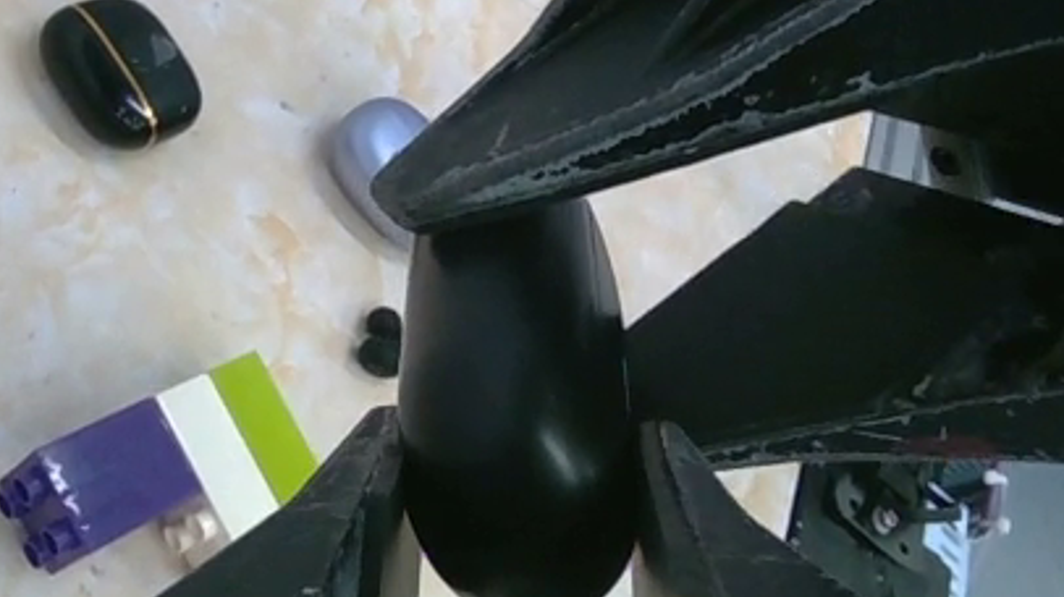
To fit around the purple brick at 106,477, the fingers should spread 31 mm.
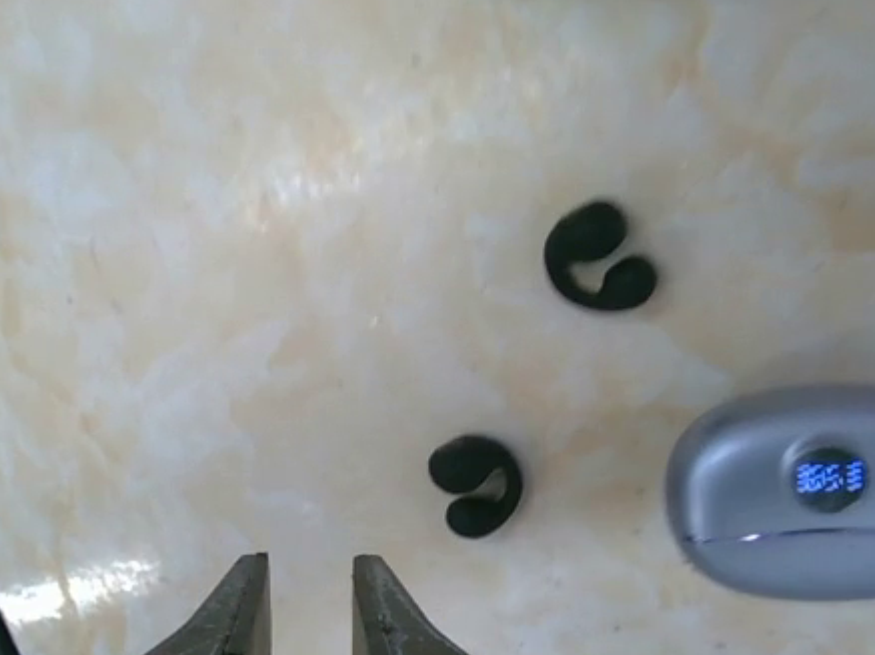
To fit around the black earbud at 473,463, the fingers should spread 18 mm.
